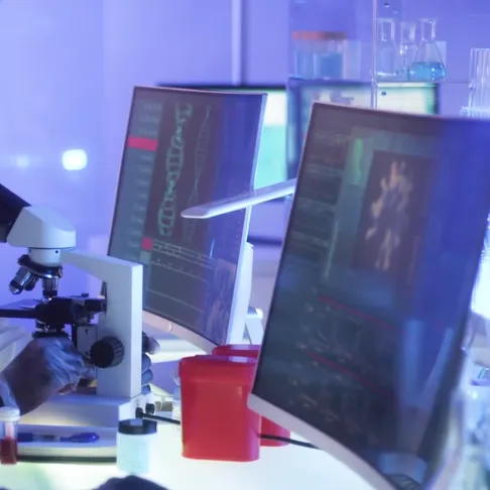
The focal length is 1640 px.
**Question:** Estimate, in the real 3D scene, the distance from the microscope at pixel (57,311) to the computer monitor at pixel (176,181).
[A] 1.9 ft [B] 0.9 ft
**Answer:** B

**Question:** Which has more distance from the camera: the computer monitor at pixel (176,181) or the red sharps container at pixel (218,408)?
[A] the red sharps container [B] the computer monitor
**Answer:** B

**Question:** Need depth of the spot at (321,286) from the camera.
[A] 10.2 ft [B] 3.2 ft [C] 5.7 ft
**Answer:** C

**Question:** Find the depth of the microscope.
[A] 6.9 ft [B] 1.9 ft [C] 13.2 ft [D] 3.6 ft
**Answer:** A

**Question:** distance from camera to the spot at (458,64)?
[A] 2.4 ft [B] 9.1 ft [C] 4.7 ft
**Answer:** B

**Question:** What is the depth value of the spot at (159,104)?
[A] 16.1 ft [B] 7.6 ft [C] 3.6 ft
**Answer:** B

